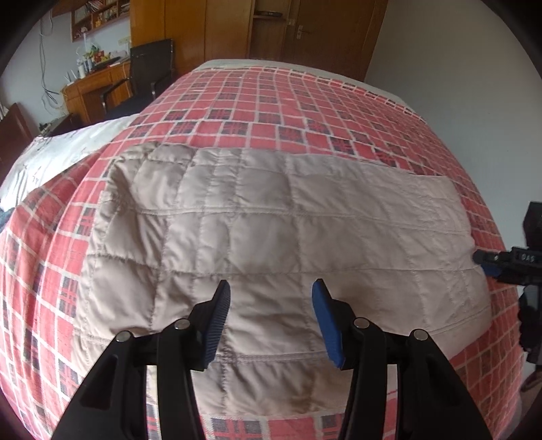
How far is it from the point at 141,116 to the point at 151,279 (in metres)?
0.414

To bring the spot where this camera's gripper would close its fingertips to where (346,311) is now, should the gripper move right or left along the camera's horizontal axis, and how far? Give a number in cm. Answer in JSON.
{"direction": "right", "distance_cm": 3.5}

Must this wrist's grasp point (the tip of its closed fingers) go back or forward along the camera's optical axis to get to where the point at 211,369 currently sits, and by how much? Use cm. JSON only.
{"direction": "back", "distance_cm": 2.8}

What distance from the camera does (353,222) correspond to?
0.180m

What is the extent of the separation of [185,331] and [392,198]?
0.247 meters

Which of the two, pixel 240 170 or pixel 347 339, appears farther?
pixel 240 170

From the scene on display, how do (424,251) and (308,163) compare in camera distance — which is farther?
(308,163)

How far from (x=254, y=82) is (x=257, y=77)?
2.65 inches

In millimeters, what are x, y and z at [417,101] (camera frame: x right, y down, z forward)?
(1132, -1001, 1064)

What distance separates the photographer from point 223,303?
98mm

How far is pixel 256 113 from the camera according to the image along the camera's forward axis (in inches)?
14.16

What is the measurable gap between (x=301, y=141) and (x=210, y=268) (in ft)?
0.868

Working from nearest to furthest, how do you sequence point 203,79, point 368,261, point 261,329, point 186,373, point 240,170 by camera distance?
point 186,373 < point 261,329 < point 368,261 < point 240,170 < point 203,79

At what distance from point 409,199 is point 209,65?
0.839 metres

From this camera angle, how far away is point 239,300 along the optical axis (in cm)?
12.9

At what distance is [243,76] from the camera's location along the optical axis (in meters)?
0.510

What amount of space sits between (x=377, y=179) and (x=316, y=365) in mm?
234

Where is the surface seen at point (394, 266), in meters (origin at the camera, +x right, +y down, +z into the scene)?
(0.109, 0.032, 0.158)

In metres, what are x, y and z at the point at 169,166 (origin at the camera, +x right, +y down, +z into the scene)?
(-0.103, -0.065, 0.184)

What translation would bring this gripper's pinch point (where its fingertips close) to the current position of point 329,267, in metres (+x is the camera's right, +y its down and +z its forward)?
(0.044, -0.007, 0.018)

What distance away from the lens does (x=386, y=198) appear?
216 millimetres

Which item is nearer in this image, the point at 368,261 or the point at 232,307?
the point at 232,307

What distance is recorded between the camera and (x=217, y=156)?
0.691 ft

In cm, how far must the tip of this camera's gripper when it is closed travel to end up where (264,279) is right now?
1.1

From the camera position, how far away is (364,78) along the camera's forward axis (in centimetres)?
186.5

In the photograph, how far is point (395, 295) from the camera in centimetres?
14.0

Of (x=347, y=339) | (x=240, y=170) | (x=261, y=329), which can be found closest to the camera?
(x=347, y=339)
